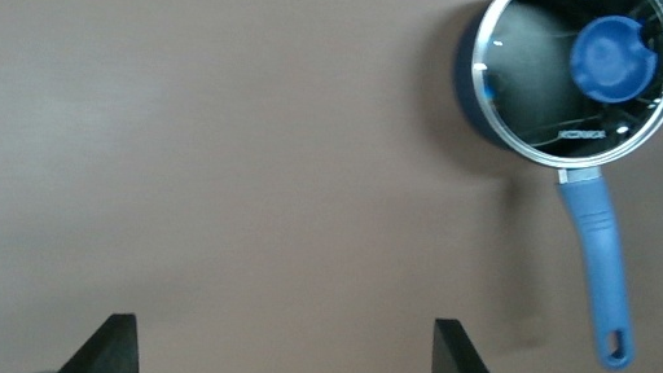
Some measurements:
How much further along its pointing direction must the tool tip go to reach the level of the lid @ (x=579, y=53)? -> 20.2 centimetres
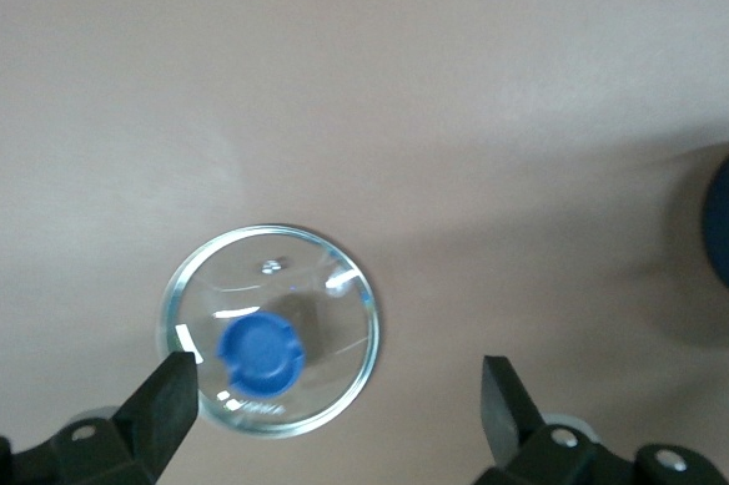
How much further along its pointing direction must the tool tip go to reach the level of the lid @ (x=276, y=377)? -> 16.9 centimetres
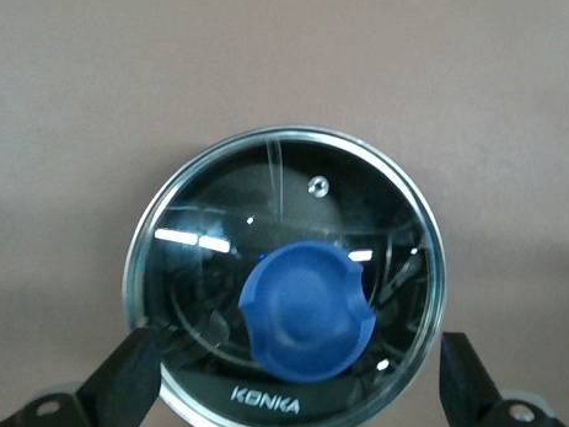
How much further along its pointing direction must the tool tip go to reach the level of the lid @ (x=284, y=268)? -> 4.5 centimetres
